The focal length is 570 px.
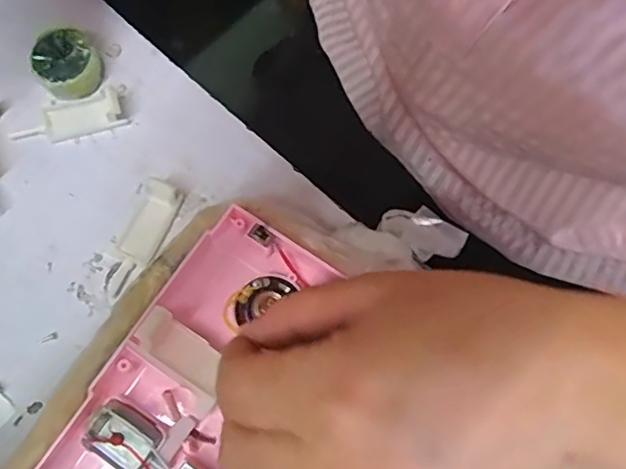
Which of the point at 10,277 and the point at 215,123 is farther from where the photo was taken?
the point at 215,123

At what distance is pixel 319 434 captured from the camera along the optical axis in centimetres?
15.1

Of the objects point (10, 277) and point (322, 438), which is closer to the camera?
point (322, 438)

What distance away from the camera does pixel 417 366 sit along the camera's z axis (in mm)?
155

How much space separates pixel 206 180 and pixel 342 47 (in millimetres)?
133

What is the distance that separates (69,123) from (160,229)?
0.075 meters

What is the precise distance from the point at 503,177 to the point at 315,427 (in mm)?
207

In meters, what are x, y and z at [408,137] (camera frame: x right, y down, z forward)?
(0.054, -0.056, 0.329)

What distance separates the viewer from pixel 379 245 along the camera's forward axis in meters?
0.256

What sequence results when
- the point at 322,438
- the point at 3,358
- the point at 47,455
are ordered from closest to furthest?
the point at 322,438 → the point at 47,455 → the point at 3,358

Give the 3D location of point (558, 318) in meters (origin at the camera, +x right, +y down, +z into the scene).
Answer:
(0.072, 0.025, 0.172)

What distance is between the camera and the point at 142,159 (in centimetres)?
28.9

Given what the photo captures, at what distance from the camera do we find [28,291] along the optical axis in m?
0.262

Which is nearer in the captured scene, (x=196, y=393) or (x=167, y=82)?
(x=196, y=393)

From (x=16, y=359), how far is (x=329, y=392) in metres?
0.174

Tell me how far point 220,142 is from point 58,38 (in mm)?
98

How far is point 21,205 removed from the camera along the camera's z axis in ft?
0.899

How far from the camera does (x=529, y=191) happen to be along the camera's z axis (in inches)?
12.19

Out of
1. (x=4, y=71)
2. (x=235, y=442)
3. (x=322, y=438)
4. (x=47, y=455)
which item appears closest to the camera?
(x=322, y=438)

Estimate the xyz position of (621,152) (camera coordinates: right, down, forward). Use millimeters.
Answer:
(116, -31, 221)

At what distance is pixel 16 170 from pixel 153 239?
81 mm

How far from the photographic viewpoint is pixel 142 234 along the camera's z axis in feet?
0.892

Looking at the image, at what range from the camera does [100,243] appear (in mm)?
272
